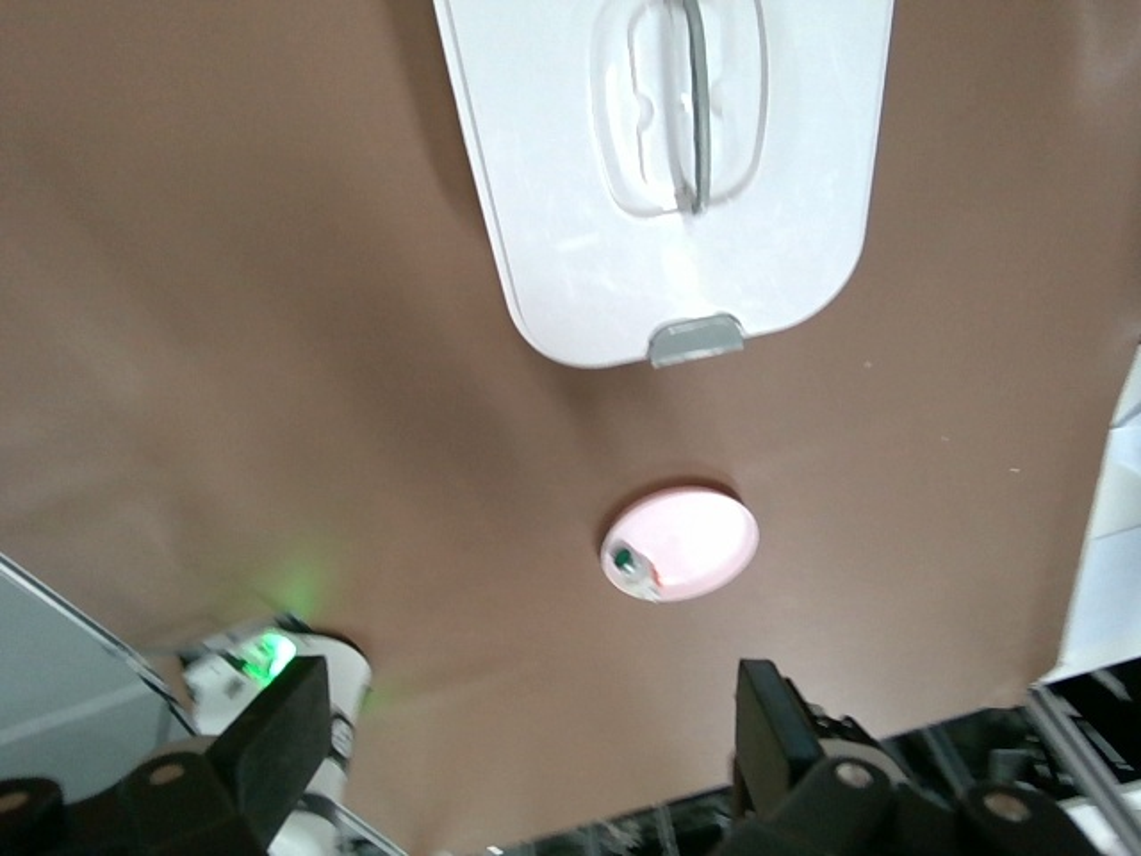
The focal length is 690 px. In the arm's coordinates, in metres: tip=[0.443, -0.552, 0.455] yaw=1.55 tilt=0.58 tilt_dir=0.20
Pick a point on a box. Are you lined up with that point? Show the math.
Box: at (537, 270)
Spot straight below the gripper: (472, 155)
Error right in the image: about 0.033 m
Error up in the image: about -0.029 m
Image right, in the arm's axes = (cos(yaw), sin(yaw)) = (cos(1.55), sin(1.55)) = (0.021, 1.000)
Image up, in the arm's axes = (-sin(yaw), cos(yaw)) = (-1.000, 0.021)
Move = error right * image right + error up * image up = 0.033 * (0.021, 1.000) + (-0.029) * (-1.000, 0.021) = (0.030, 0.032) m
New position = tip + move = (0.443, -0.552) + (0.030, 0.032) = (0.473, -0.520) m
Distance to move = sqrt(0.030^2 + 0.032^2) = 0.044 m
Lined up (within 0.02 m)? 0.044 >= 0.02, so no
